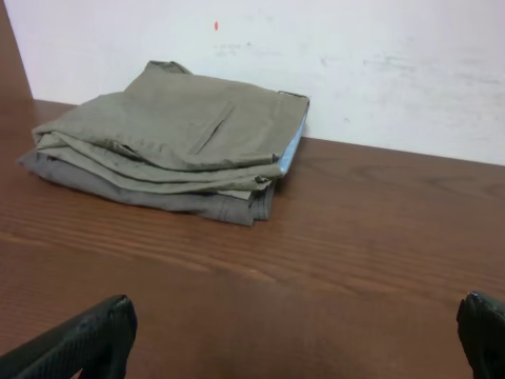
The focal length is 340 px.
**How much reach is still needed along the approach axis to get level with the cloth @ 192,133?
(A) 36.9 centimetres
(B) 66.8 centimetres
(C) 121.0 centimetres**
(A) 36.9 centimetres

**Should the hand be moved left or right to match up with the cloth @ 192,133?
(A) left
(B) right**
(A) left

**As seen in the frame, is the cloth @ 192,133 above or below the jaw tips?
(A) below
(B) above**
(B) above

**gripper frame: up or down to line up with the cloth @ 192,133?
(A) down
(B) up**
(A) down

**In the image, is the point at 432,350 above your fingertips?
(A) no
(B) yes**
(A) no

